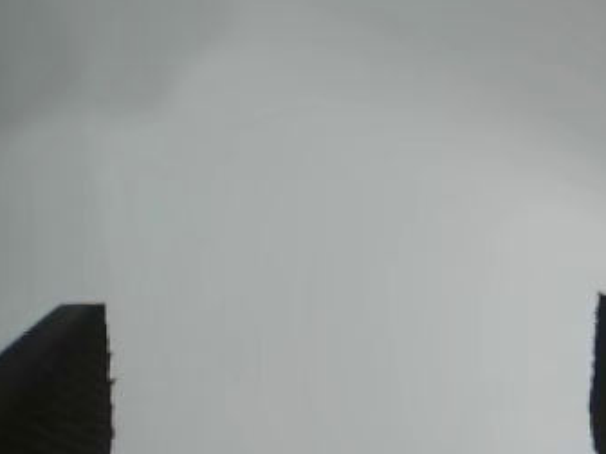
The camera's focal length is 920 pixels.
[request] What's the camera depth reading for the point at <35, 139>, in centimeters? Return JSON.
[reply] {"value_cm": 31.0}
[request] How far is the point at <495, 74> located from the point at <556, 272>, in centimeters? Return JSON.
[reply] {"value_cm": 7.4}
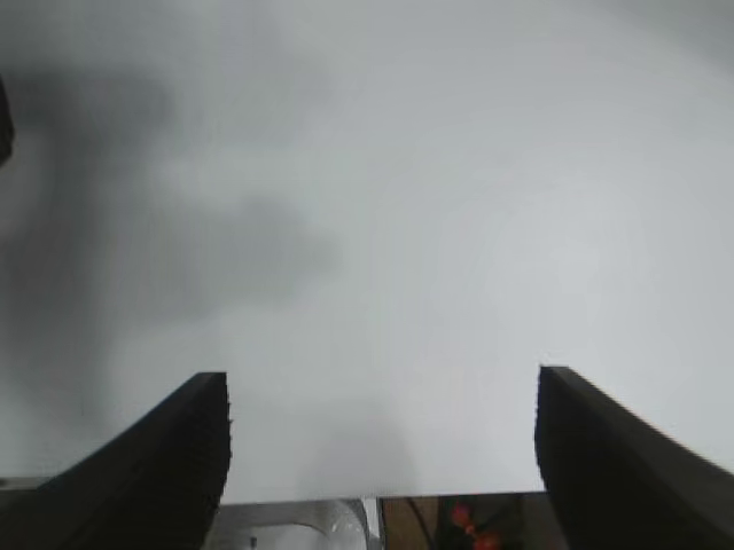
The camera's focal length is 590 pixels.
[request] What's the camera depth reading for the point at <466, 350>, in centimeters? Return JSON.
[reply] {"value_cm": 35.4}
[request] How far is the point at <526, 175> located from the point at <466, 350>, in centimeters? Return JSON.
[reply] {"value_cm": 10.9}
